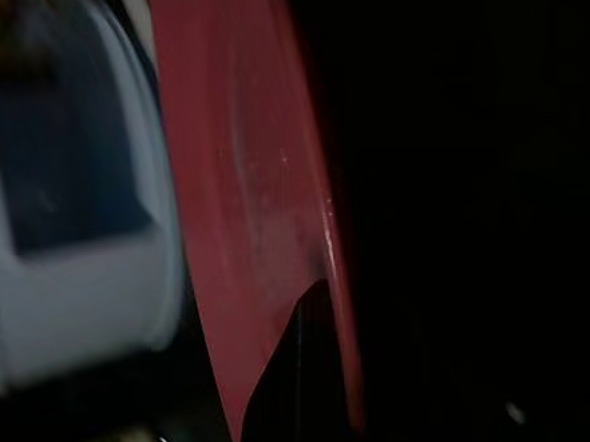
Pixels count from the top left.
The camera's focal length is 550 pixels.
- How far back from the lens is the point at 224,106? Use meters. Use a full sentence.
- The estimated depth of the point at 224,106 from the camera is 0.194 m.
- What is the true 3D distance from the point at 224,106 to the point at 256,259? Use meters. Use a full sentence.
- The real-world distance between the point at 224,106 and the point at 256,259 is approximately 0.058 m.
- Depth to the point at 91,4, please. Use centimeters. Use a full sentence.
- From the viewpoint of this photo, the point at 91,4 is 33.1 cm away.
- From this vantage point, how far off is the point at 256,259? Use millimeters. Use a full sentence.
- The point at 256,259 is at a depth of 206 mm.
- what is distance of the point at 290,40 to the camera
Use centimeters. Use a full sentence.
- The estimated depth of the point at 290,40 from the camera is 6.4 cm.
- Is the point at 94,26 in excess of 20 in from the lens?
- no
